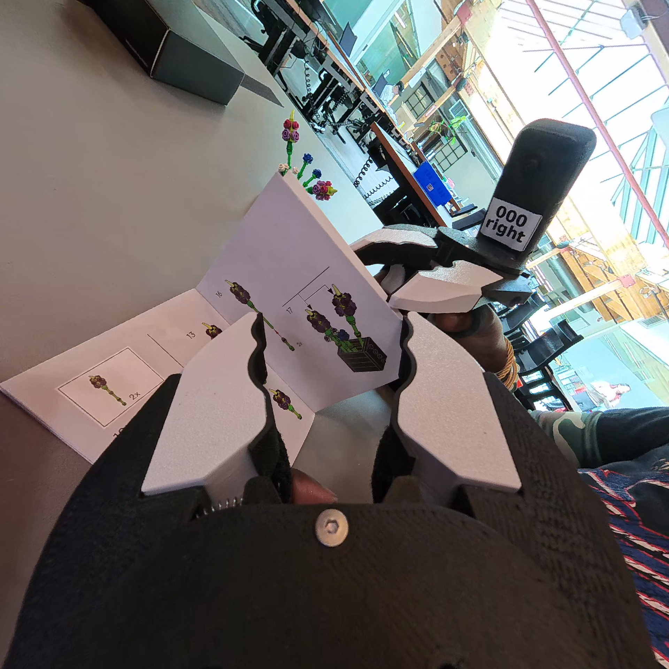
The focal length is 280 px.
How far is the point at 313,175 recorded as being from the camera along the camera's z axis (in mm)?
330

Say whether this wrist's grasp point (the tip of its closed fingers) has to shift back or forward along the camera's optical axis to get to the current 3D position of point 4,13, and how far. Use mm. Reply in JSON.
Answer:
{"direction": "forward", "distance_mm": 45}

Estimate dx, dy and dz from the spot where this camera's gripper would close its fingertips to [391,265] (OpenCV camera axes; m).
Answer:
(0.042, -0.041, 0.062)

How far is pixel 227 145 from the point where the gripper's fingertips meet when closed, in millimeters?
302

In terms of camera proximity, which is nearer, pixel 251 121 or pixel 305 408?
pixel 305 408

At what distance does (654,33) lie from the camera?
2534mm

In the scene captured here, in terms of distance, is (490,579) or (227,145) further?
(227,145)

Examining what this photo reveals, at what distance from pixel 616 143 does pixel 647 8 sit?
2.991 meters

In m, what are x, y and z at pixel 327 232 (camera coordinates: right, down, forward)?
(-0.003, -0.048, 0.131)

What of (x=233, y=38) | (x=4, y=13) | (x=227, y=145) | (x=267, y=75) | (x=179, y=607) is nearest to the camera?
(x=179, y=607)

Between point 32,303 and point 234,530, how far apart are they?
0.143m

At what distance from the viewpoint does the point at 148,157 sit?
220mm

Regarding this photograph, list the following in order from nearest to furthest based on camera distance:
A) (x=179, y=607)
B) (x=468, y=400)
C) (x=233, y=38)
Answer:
(x=179, y=607)
(x=468, y=400)
(x=233, y=38)

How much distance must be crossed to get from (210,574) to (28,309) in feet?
0.468

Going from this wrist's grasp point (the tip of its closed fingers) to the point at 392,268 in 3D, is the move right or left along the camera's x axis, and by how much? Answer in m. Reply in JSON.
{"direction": "right", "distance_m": 0.043}

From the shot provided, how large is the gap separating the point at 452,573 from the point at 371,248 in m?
0.152

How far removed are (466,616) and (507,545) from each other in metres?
0.013

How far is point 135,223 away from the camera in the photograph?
0.180 m

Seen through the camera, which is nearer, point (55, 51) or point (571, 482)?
point (571, 482)

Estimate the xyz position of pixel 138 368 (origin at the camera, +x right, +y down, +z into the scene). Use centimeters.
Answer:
(-9.7, 1.7, 13.9)

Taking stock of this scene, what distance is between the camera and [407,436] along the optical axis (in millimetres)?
69

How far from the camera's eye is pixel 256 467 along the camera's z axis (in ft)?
0.229

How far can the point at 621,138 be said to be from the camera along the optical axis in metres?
4.633

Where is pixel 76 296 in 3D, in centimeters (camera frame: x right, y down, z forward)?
(-12.4, -1.8, 13.5)

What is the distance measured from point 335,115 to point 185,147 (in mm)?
5351

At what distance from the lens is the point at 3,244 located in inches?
4.91

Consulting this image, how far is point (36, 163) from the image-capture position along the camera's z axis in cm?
15.4
